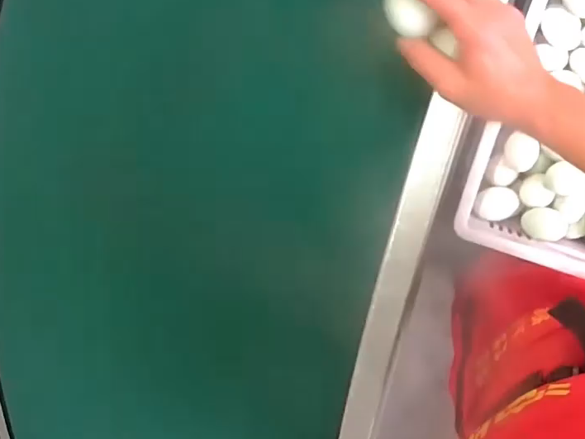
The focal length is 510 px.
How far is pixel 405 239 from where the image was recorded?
49.6cm

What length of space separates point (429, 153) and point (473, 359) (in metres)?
0.28

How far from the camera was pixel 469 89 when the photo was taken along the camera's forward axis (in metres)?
0.36

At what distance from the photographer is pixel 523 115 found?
0.35 metres

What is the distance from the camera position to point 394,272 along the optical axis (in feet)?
1.67

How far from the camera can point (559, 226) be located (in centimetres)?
56.3

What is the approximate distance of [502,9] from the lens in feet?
1.17

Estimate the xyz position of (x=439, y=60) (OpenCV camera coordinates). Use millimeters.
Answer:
(107, -125, 371)

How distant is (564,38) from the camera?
1.807ft

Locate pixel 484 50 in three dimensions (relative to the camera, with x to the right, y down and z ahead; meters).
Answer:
(0.135, -0.128, 0.343)

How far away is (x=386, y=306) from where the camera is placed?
0.52 m

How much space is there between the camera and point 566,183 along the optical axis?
54.7 centimetres

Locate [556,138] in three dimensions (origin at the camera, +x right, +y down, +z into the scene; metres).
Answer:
(0.193, -0.064, 0.338)
